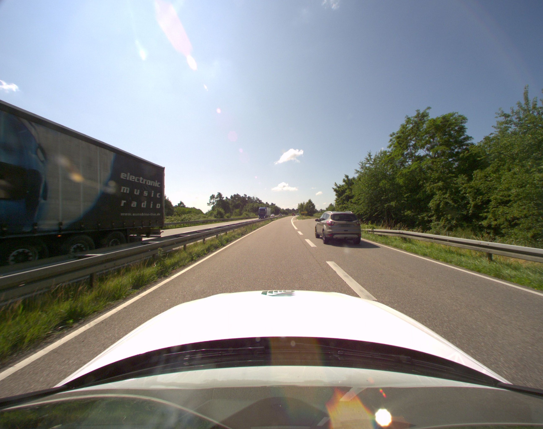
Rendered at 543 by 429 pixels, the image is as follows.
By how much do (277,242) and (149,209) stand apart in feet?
20.7

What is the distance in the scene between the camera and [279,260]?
6911 mm

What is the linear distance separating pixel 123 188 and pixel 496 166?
25.5 m

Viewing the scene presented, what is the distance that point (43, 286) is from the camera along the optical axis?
3000 mm

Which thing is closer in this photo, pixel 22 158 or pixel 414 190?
pixel 22 158

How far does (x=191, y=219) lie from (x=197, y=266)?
1118 inches

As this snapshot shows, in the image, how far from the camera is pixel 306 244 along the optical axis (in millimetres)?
10409

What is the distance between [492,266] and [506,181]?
36.1ft

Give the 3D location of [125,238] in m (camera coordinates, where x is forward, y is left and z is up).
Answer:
(8.07, 5.94, -1.01)

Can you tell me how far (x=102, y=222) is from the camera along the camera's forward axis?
6.74 meters

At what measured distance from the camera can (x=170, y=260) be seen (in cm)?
652

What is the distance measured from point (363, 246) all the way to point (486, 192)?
43.8 ft

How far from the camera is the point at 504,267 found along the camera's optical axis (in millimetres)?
5225

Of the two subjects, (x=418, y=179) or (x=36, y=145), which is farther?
(x=418, y=179)

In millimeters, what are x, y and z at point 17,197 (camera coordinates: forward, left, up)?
(4562, 5789, 352)

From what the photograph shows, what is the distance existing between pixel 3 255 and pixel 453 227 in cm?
2516

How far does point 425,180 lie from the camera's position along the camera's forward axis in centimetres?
2277

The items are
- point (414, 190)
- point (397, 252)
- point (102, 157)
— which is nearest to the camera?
point (102, 157)

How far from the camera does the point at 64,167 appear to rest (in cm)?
557

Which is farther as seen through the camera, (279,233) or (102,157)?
(279,233)

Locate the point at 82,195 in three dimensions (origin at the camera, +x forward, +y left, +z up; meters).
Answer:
(6.07, 5.76, 0.52)

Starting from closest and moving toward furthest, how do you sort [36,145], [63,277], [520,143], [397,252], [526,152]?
[63,277]
[36,145]
[397,252]
[520,143]
[526,152]

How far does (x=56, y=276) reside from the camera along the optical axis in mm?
3211
